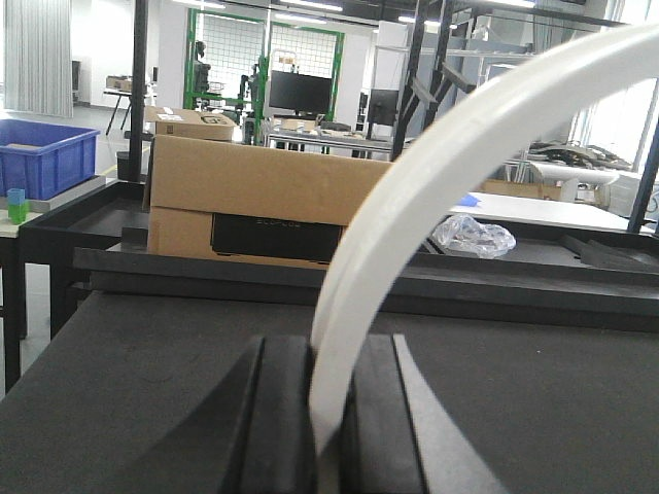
Q: How far away does the surface at [134, 168] sit from the point where this was shot (centimetres)?
A: 189.6
Q: distance camera the surface at [417, 178]
Answer in centimetres.
A: 8.3
Q: Distance of the surface at [546, 85] from the lens (centimetres)?
A: 7.8
Q: What's the straight distance from the surface at [134, 168] over to the surface at [602, 408] (centimetres)?
A: 165.2
Q: Say which is more distant from the camera: the surface at [513, 213] or the surface at [602, 408].
A: surface at [513, 213]
Q: Which is closest to the camera between the surface at [278, 268] and the surface at [90, 391]?
A: surface at [90, 391]
